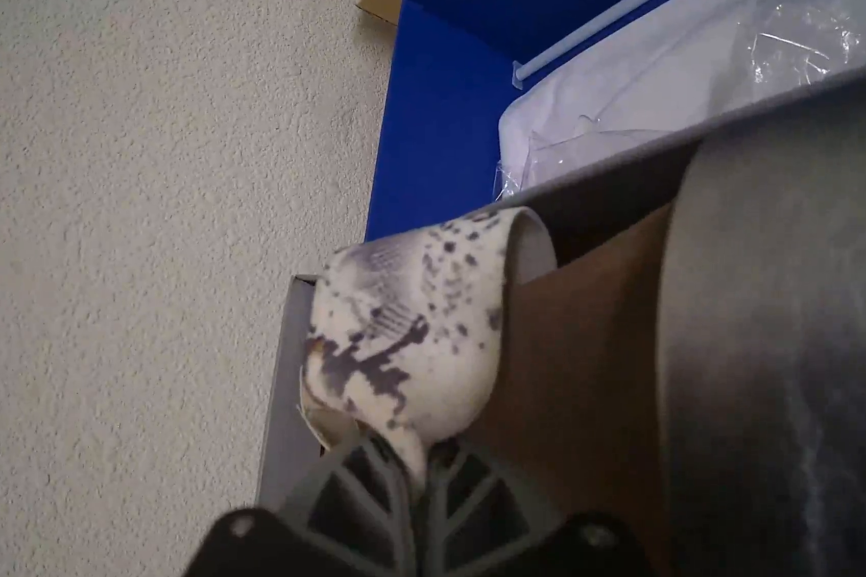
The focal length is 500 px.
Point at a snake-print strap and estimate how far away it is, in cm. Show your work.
Location: (400, 338)
Endpoints: (320, 274), (500, 364)
Apparent size = √((500 - 320)² + (364 - 274)²) = 201 px
True size ≈ 4.6 cm
Depth = focal length × true size / apparent size = 500 × 4.6 / 201 = 11.4 cm
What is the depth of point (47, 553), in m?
0.198
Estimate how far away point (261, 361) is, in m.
0.275
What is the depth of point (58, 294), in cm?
21.8
